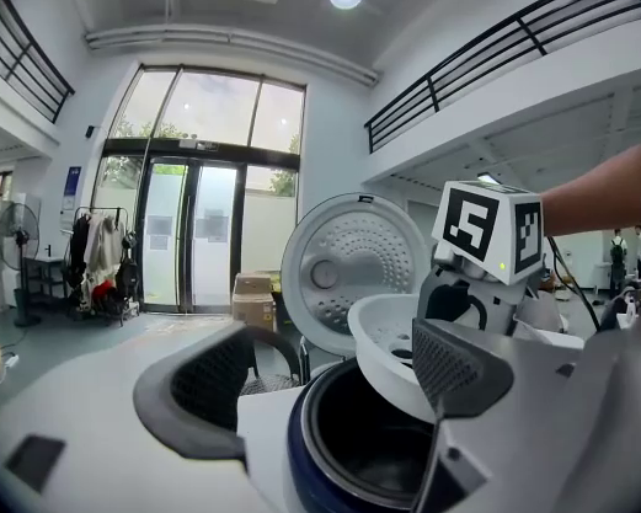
From the viewpoint of this photo, the surface at column 262, row 101 is 324 centimetres away.
Seen from the camera, the surface at column 501, row 149 lies at a depth of 209 centimetres.
Seen from the camera, of the surface at column 165, row 289 and the surface at column 480, row 107 the further one is the surface at column 165, row 289.
The surface at column 223, row 295 lies at roughly 331 centimetres from the camera.
Looking through the camera, the surface at column 289, row 117 is about 349 centimetres away.
